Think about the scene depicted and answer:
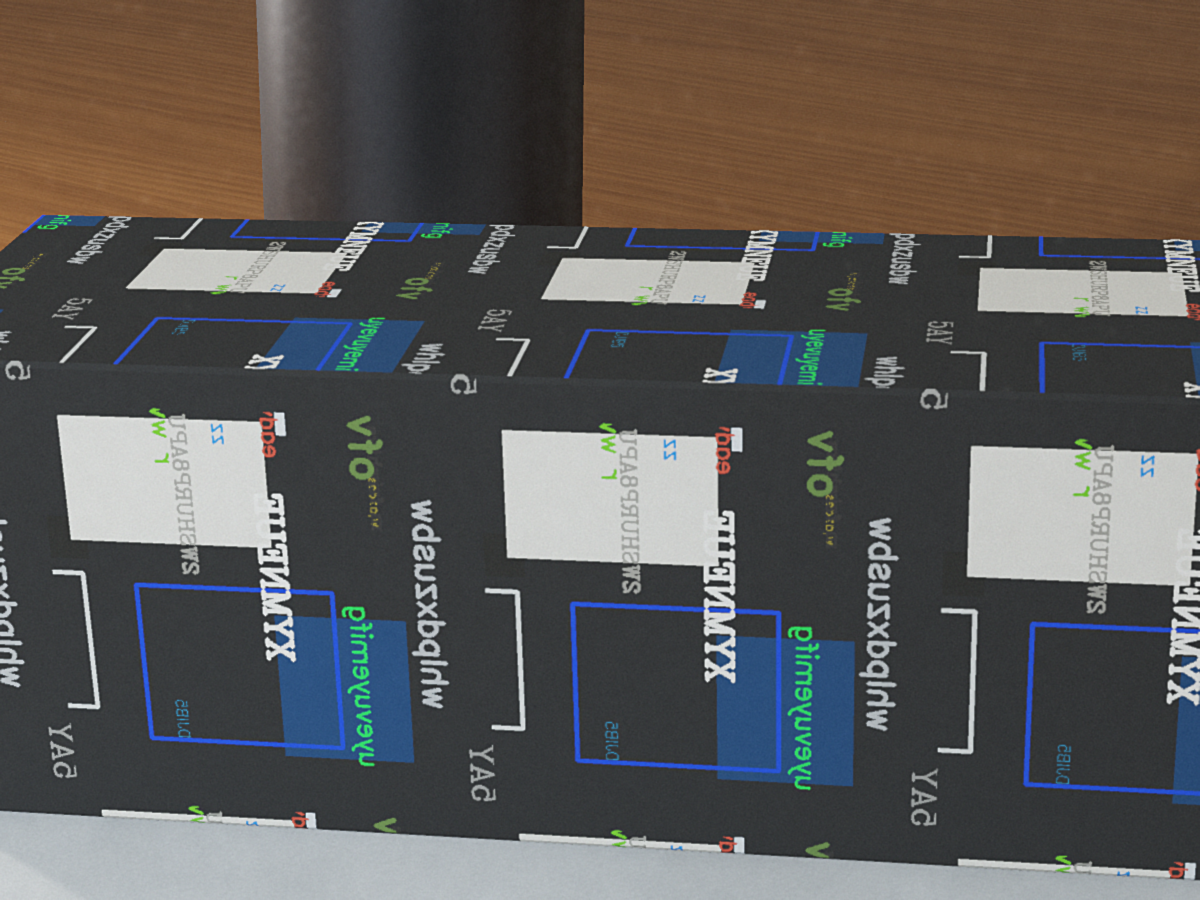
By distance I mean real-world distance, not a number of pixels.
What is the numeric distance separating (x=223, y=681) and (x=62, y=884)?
3.9 centimetres

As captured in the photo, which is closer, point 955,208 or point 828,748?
point 828,748

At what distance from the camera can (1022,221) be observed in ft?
3.960

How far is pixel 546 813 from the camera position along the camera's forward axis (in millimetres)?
402

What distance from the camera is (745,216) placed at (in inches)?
48.24

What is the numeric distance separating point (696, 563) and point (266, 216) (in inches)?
10.22

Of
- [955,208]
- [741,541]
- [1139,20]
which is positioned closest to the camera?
[741,541]

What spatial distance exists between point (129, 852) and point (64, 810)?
0.054ft

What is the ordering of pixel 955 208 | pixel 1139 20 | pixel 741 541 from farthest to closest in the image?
pixel 1139 20 > pixel 955 208 > pixel 741 541

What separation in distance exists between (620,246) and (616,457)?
63 millimetres

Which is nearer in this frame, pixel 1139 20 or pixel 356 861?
pixel 356 861

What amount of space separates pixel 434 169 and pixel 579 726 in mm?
218

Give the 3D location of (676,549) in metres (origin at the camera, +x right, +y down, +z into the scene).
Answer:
(0.011, 0.015, 0.382)

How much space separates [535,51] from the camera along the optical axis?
1.919 feet

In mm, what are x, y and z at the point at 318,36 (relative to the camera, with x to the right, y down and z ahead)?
(-62, -92, 578)

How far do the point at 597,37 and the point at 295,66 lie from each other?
0.993m

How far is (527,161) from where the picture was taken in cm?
59.3

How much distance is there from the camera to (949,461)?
0.370 metres

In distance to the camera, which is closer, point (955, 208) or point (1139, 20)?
point (955, 208)

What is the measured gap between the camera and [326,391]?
1.248 feet

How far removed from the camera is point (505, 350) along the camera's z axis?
386mm

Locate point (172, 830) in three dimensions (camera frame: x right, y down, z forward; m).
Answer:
(-0.067, 0.060, 0.411)

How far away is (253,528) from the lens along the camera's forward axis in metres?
0.391
